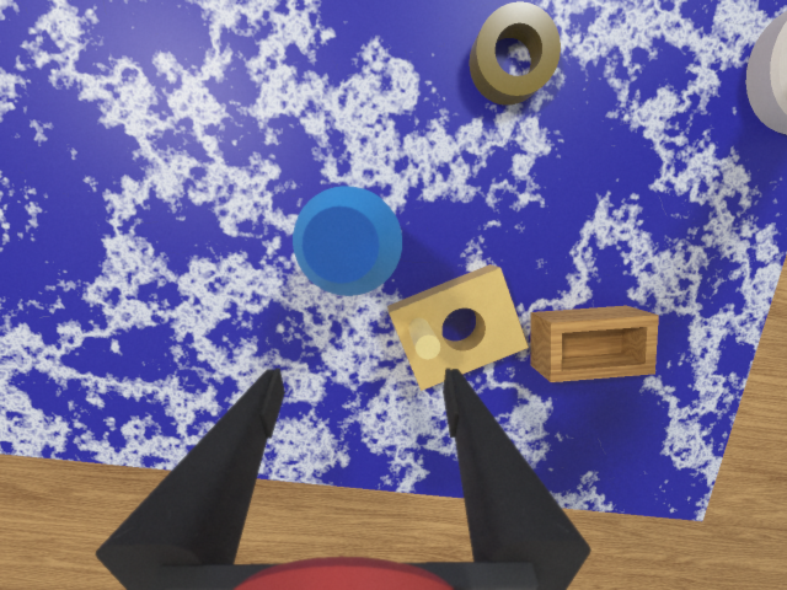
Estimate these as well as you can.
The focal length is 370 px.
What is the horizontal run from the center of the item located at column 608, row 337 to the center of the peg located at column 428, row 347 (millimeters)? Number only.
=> 134
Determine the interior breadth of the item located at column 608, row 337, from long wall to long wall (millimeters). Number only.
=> 28
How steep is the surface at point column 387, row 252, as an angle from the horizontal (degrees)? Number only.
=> 62
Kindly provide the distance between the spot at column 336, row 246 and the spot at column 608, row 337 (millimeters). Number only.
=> 249
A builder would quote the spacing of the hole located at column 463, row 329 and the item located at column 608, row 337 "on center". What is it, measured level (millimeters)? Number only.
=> 101
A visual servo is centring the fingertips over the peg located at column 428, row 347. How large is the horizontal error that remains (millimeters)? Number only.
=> 37
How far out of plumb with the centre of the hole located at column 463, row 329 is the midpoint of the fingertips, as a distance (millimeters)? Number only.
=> 70
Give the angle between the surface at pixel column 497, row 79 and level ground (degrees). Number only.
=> 1
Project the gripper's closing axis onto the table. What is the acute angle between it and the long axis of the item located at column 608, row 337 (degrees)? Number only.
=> 4
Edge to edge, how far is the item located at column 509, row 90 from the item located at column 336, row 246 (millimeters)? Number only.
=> 110
